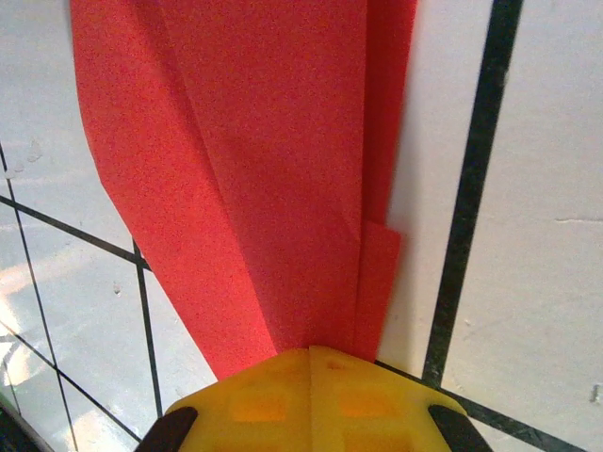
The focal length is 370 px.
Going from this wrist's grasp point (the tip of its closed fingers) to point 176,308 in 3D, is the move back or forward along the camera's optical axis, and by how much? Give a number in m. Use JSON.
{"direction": "forward", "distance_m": 0.024}

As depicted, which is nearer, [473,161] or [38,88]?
[473,161]

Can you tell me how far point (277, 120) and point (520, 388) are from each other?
0.224ft

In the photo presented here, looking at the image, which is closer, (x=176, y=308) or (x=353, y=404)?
(x=353, y=404)

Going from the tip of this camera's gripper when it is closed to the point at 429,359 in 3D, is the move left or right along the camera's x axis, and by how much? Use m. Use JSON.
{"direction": "right", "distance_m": 0.024}

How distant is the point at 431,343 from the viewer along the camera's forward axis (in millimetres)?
74

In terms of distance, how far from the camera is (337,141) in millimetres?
71

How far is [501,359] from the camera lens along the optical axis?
0.219 feet

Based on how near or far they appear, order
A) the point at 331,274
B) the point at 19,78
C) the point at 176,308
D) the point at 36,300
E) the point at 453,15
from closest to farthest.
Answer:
the point at 453,15, the point at 331,274, the point at 176,308, the point at 19,78, the point at 36,300

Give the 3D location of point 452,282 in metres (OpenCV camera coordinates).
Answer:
(0.028, 0.010, 0.068)

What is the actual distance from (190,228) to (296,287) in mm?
36

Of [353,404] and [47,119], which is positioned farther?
[47,119]

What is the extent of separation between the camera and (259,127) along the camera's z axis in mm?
79

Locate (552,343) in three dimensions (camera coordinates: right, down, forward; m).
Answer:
(0.042, 0.019, 0.061)

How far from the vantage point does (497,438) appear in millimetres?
72

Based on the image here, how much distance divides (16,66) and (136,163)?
7.8cm

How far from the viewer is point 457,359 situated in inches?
2.83

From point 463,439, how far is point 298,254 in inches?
1.79

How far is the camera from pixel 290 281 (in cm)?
8.6

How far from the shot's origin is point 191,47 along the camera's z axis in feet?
0.271

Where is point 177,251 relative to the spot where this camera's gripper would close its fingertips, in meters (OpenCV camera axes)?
(-0.038, -0.028, 0.015)

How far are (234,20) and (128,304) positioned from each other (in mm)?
111

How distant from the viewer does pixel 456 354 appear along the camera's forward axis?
0.235 feet

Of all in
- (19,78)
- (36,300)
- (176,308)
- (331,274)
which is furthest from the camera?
(36,300)

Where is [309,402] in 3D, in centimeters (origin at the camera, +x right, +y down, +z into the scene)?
(0.1, 3.0, 6.4)

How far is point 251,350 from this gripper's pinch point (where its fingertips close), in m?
0.020
